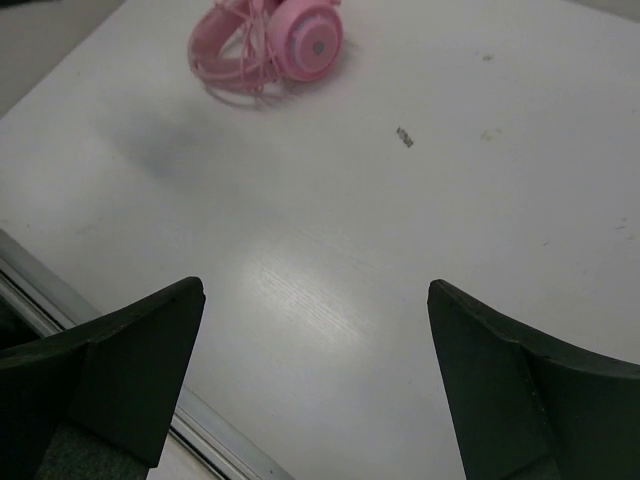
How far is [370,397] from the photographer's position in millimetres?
390

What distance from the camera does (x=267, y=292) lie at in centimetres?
44.3

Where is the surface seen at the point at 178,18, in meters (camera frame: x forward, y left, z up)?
(0.626, 0.242, 0.352)

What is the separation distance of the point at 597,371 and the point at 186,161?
529 millimetres

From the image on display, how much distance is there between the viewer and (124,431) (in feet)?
0.306

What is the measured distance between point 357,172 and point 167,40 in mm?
389

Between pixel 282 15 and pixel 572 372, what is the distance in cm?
50.0

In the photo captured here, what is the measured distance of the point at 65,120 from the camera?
0.574 meters

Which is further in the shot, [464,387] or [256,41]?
[256,41]

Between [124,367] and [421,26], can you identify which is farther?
[421,26]

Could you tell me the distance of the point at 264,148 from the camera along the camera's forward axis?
0.514 m

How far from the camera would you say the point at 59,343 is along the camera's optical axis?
8.3cm

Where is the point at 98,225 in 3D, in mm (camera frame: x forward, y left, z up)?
(502, 297, 15)

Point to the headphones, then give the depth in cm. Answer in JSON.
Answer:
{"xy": [280, 45], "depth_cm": 47.0}

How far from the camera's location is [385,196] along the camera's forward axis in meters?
0.469

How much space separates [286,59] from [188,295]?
0.423 meters

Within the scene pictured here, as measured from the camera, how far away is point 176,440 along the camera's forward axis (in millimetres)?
395

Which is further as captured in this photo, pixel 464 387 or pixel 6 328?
pixel 6 328
